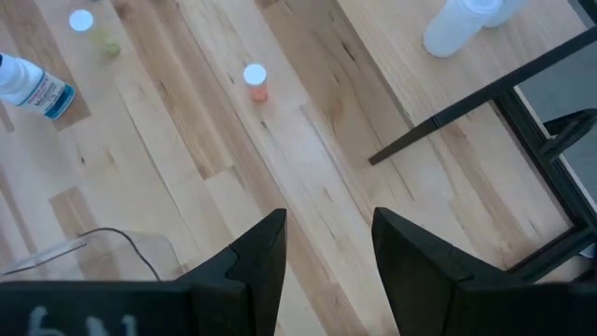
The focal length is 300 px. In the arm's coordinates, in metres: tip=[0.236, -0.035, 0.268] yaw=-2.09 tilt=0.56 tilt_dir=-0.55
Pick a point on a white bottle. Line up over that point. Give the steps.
White bottle: at (34, 91)
Going straight down, the gripper lands at: (305, 227)
Error right in the picture ≈ -0.307 m
Error up in the picture ≈ 0.147 m
Picture right, in the arm's axes = (cos(yaw), sin(yaw)) = (cos(-2.09), sin(-2.09)) = (-0.496, -0.868)
Picture up, in the arm's axes = (-sin(yaw), cos(yaw)) = (0.868, -0.496)
Move = error right × picture right + error up × picture up = -0.307 × (-0.496, -0.868) + 0.147 × (0.868, -0.496) = (0.280, 0.194) m
Target = tip + move = (0.236, -0.035) + (0.280, 0.194) = (0.516, 0.159) m
Distance to move = √(0.280² + 0.194²) = 0.341 m
Lined up before the move (within 0.02 m)? 0.341 ≥ 0.02, so no
